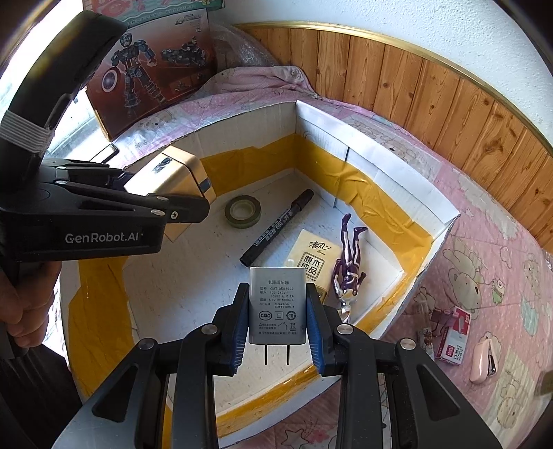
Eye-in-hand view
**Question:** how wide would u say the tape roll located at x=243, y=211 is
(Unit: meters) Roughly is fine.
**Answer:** about 0.05 meters

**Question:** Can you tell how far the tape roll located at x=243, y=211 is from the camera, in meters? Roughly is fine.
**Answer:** about 0.29 meters

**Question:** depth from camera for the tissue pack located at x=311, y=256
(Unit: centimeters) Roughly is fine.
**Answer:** about 22 centimeters

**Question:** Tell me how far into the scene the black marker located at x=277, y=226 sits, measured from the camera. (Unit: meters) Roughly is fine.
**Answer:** about 0.27 meters

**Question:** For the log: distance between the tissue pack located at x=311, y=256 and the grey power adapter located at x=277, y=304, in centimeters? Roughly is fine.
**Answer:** about 12 centimeters

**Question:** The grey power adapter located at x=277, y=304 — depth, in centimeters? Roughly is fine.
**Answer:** about 11 centimeters

